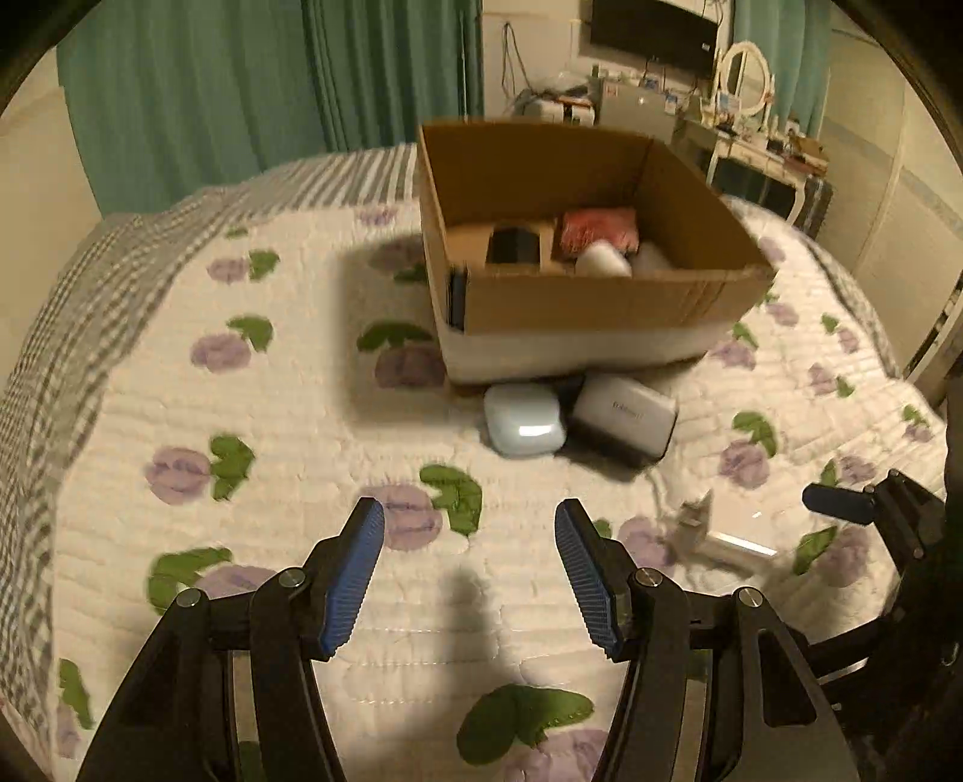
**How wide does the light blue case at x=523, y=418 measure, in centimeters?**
4.5

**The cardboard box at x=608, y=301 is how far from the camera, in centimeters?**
16.4

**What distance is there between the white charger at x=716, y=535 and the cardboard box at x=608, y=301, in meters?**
0.139

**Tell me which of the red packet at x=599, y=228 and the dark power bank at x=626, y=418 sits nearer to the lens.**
dark power bank

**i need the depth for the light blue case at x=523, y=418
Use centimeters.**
21.1

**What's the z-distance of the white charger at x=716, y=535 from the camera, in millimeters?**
161

